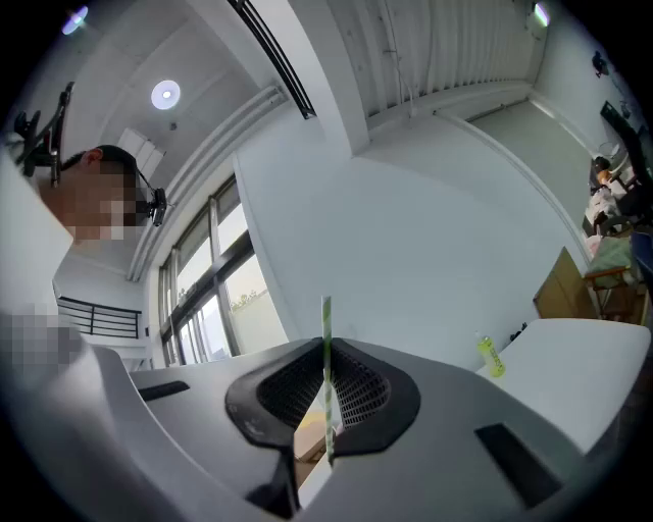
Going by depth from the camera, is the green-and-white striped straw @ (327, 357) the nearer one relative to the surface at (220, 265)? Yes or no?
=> Yes.
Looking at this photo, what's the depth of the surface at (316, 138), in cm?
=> 150.5 centimetres.
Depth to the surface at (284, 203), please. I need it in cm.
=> 131.2 centimetres.
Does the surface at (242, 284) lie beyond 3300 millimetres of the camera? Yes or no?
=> No.
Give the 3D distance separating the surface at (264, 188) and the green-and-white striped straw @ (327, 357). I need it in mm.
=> 1794 millimetres.
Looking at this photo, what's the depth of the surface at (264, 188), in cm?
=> 151.1 centimetres.
